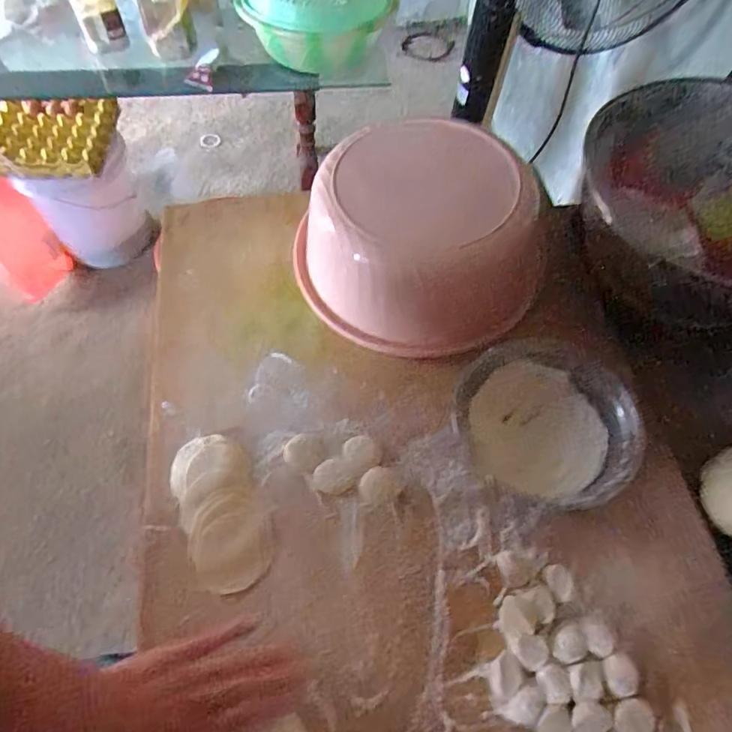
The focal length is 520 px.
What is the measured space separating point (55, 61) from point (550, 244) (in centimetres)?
120.5

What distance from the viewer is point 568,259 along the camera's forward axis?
610 millimetres

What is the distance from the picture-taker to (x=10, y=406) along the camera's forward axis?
4.932 feet

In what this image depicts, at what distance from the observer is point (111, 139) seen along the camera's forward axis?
1.422 metres

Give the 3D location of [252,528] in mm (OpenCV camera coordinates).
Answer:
(-115, 165, 527)

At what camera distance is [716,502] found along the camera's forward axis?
0.511 metres

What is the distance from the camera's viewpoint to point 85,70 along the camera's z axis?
1.171m

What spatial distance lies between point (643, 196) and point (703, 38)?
0.547 metres

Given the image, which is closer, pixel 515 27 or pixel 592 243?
pixel 592 243

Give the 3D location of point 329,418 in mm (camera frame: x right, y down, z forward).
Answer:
(-42, 60, 596)

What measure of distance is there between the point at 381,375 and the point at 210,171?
1.680 meters

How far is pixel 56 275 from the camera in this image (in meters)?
1.533

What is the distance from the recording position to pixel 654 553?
502 millimetres

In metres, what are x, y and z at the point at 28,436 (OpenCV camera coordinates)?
(-0.948, 0.199, 1.459)

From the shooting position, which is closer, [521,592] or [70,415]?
[521,592]

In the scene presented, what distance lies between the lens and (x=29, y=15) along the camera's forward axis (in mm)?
1173

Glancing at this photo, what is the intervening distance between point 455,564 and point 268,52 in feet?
3.912

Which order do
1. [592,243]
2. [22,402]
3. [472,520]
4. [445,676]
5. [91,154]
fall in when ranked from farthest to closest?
[22,402], [91,154], [592,243], [472,520], [445,676]

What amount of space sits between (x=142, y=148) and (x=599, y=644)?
205.8cm

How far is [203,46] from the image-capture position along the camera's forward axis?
1.228m

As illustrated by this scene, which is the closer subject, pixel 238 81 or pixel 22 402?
pixel 238 81

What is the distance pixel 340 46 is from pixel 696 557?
120.7 cm

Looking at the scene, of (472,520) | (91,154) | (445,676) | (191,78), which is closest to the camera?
(445,676)
